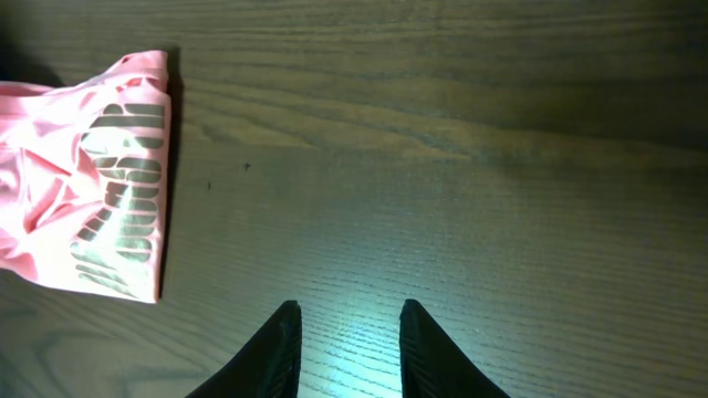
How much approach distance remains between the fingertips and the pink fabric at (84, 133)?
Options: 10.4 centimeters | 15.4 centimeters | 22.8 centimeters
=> 22.8 centimeters
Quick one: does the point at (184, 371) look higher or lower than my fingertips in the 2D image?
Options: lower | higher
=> lower
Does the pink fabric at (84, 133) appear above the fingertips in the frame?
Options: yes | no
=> yes
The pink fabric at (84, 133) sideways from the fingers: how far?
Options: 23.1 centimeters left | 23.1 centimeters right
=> 23.1 centimeters left
